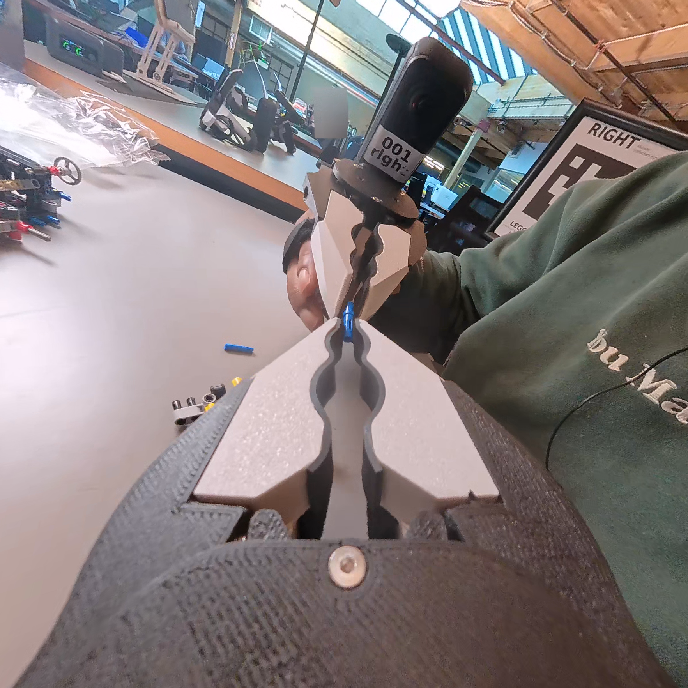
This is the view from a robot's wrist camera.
How far is the surface at (x=49, y=226) from me, looking through this camera?
=> ~298 mm
How far is the surface at (x=30, y=21) from me, looking through this camera?
=> ~620 mm
How far is the surface at (x=649, y=87) from me, looking through this camera?
=> ~4071 mm
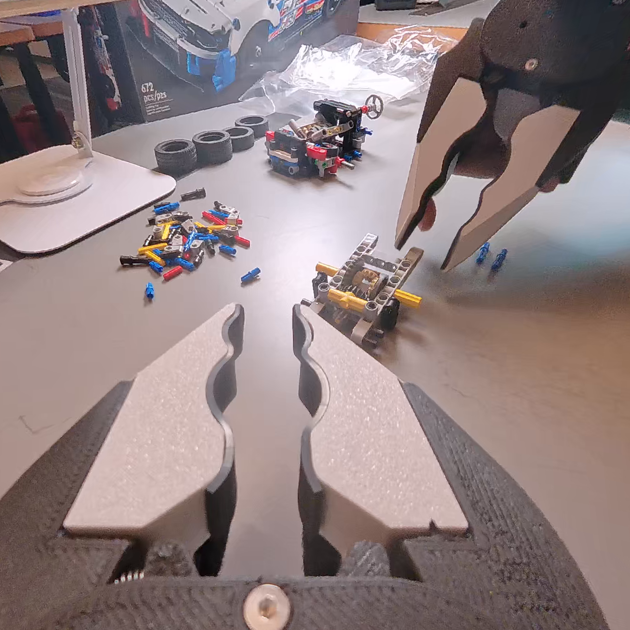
How far is the surface at (x=27, y=237) from me, looking through this camera?
=> ~311 mm
How far is the surface at (x=485, y=545) from me, looking through this camera?
=> ~62 mm
How far is the surface at (x=99, y=157) from me, looking through this camera?
=> ~442 mm
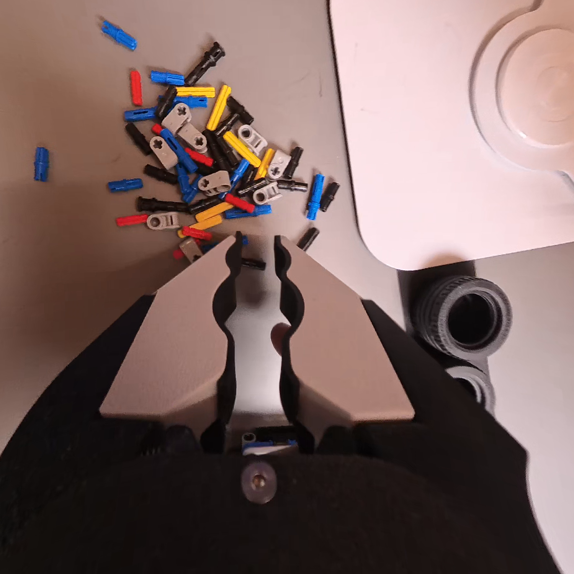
How far is the surface at (x=522, y=259) from me, looking through this camera?
=> ~194 mm
How far is the surface at (x=247, y=428) from me, looking through this camera?
=> ~176 mm
How far is the surface at (x=465, y=187) from me, looking through this camera?
=> ~178 mm
